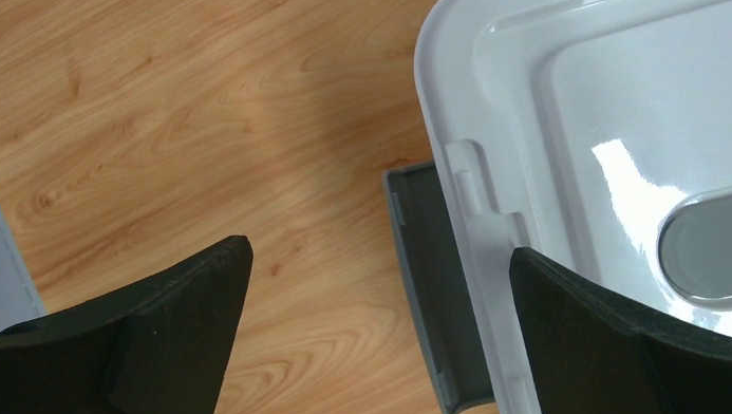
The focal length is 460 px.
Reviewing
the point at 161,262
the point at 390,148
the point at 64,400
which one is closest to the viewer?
the point at 64,400

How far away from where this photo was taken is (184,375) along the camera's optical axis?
0.346 ft

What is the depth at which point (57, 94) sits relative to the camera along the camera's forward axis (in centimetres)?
33.5

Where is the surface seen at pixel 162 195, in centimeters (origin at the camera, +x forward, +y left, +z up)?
(32.8, 14.5, 0.8)

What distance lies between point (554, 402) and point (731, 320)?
0.248ft

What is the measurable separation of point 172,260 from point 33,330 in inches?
10.56

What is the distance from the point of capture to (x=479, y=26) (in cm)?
14.6

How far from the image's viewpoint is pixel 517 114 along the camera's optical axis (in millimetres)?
147

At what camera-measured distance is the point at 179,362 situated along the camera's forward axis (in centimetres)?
10.3

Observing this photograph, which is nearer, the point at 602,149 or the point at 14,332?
the point at 14,332

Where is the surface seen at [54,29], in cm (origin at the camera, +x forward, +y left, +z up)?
(33.2, 22.6, 12.9)

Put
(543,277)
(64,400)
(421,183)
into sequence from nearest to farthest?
1. (64,400)
2. (543,277)
3. (421,183)

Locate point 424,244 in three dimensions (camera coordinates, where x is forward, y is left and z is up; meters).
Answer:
(0.186, -0.024, -0.015)

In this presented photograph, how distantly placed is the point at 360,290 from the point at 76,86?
0.829 ft

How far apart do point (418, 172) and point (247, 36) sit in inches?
7.50

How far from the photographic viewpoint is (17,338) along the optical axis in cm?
7.0

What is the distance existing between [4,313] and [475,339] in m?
0.37

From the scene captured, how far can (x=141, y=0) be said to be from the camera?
321mm

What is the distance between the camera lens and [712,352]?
0.213ft

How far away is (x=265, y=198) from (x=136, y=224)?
9.9 cm

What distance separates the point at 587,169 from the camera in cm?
14.2

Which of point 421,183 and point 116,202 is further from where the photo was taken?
point 116,202

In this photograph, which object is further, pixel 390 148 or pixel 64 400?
pixel 390 148
